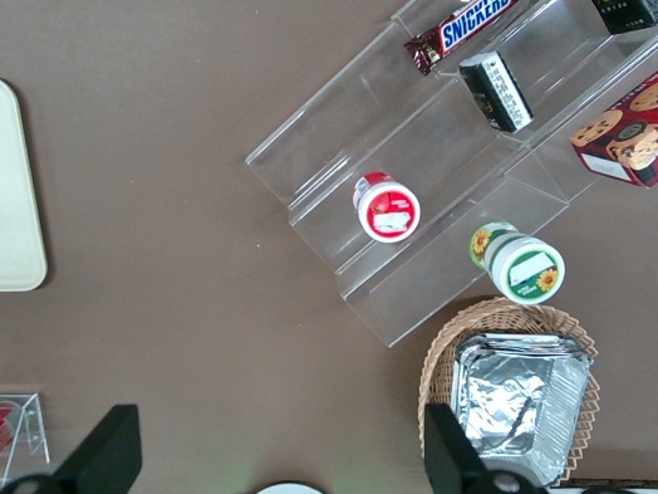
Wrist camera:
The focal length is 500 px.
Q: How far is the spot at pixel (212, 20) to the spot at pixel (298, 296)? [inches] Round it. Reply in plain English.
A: The distance from the spot at pixel (212, 20) to the spot at pixel (298, 296) is 13 inches.
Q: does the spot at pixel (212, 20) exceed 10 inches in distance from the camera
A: yes
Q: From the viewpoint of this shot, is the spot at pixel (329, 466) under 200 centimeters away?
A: yes
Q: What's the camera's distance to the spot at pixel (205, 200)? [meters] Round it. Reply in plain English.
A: From the lens, the spot at pixel (205, 200) is about 0.59 meters away.
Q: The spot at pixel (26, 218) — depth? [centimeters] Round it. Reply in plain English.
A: The distance between the lens and the spot at pixel (26, 218) is 58 centimeters.
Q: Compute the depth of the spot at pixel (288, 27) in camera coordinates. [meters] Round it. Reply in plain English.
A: Looking through the camera, the spot at pixel (288, 27) is about 0.54 meters away.
